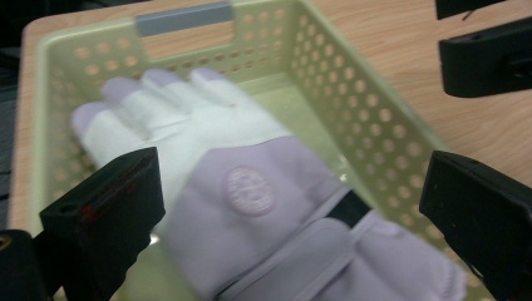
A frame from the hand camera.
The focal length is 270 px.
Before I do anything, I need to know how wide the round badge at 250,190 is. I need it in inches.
1.0 inches
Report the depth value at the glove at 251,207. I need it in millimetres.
145 millimetres
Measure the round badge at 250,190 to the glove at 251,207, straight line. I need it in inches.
0.4 inches
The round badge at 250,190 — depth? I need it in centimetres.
15.0 centimetres
